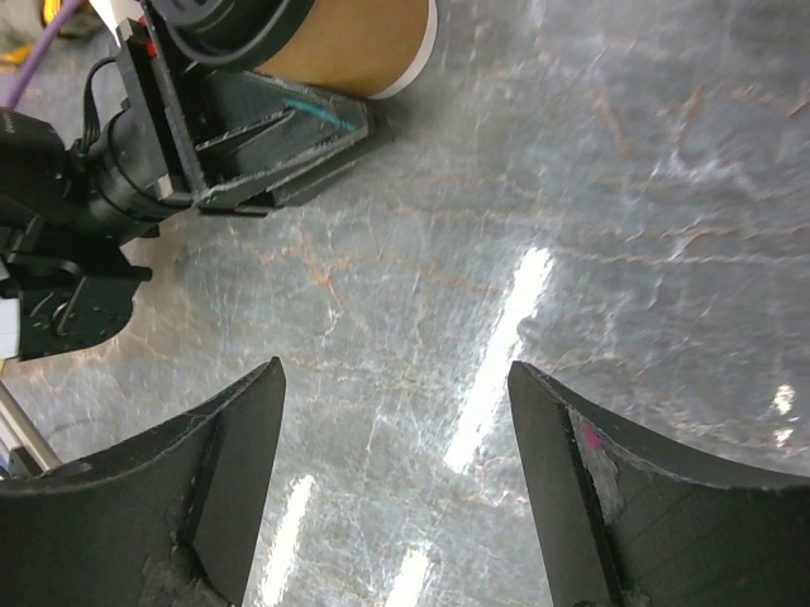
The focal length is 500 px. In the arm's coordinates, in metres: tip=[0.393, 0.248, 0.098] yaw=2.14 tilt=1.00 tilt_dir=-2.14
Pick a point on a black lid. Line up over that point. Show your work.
Black lid: at (234, 34)
Spot straight below the gripper: (502, 351)
Offset right in the picture ~ -0.053 m
Offset up in the picture ~ 0.112 m
Picture right, in the arm's axes = (cos(yaw), sin(yaw)) = (cos(2.14), sin(2.14)) = (-0.539, 0.842)
Picture up, in the arm's axes = (-sin(yaw), cos(yaw)) = (-0.842, -0.539)
Move = offset right * picture right + offset up * picture up = -0.053 * (-0.539, 0.842) + 0.112 * (-0.842, -0.539) = (-0.066, -0.105) m
New position = tip + move = (0.393, 0.248) + (-0.066, -0.105) = (0.327, 0.143) m
Distance to move = sqrt((-0.066)**2 + (-0.105)**2) = 0.124 m
Lined up before the move (within 0.02 m)? 0.124 >= 0.02, so no
